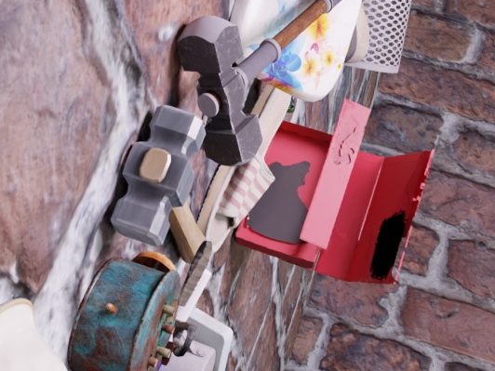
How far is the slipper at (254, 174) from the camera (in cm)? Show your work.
Edge pixels: (289, 94), (208, 244)
Actual span across the line of sight ≈ 22.3 cm
Apparent span = √((289 - 208)² + (244 - 94)²) = 170 px
Focal length ≈ 850 px
Depth = focal length × actual span / apparent span = 850 × 22.3 / 170 = 111.5 cm
